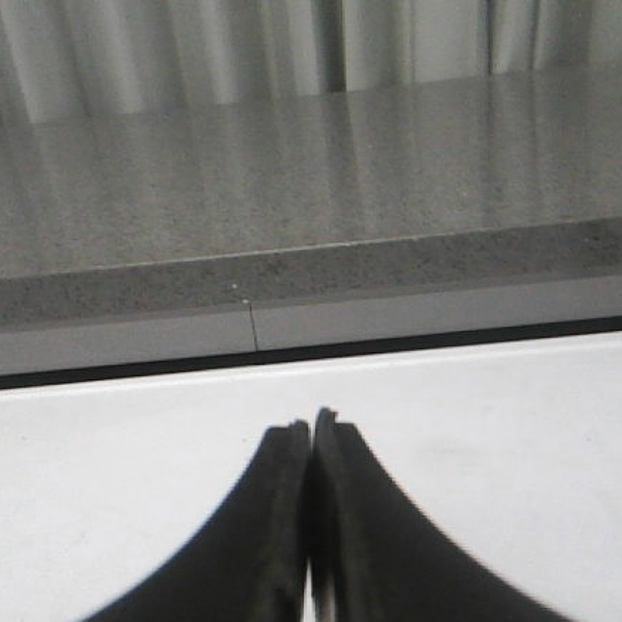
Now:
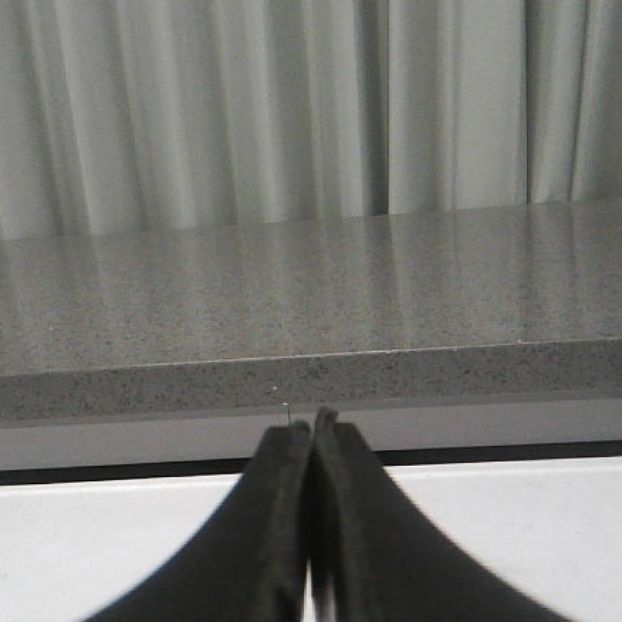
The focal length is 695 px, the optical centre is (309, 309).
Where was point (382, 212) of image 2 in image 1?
[339, 89]
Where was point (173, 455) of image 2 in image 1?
[136, 356]
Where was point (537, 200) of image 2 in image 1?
[498, 71]
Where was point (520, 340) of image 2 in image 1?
[479, 226]
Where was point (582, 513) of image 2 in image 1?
[538, 392]
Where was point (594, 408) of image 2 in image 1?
[552, 290]
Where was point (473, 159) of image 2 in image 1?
[433, 28]
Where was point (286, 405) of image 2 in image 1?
[246, 302]
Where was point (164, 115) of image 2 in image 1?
out of view
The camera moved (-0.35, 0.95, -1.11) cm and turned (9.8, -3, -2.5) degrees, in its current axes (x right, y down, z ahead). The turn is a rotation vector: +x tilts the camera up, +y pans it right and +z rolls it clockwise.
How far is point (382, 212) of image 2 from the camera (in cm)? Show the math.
Same point in image 1: (339, 89)
Lens distortion: small
Corrected for the turn = (339, 89) rotated by (-9.8, 3, 2.5) degrees = (381, 216)
Parallax in y = 216 - 212 = 4 px, too small to triangulate
Depth: about 119.4 cm
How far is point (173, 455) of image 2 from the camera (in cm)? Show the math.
Same point in image 1: (136, 356)
Lens distortion: small
Corrected for the turn = (136, 356) rotated by (-9.8, 3, 2.5) degrees = (166, 470)
Parallax in y = 470 - 455 = 15 px
Pixels from centre = 470 - 309 = 161 px
Depth = (focal length * move down - pixels from centre * move ahead) / parallax = (695 * 0.95 - 161 * (-1.11)) / 15 = (660.25 - (-178.71)) / 15 = 838.96 / 15 = 55.9 cm
